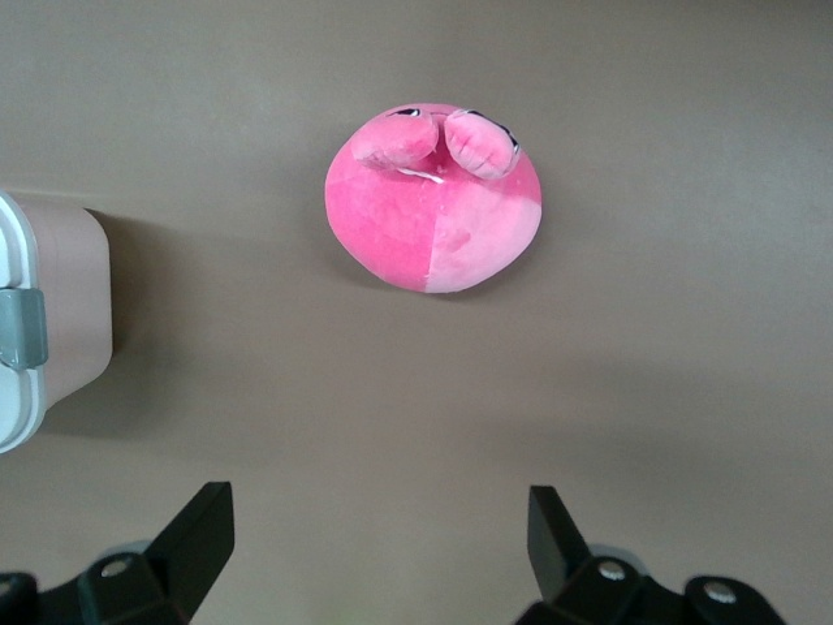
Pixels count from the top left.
<question>Grasp planning: width of the toy? Answer in cm.</question>
<answer>16.6 cm</answer>
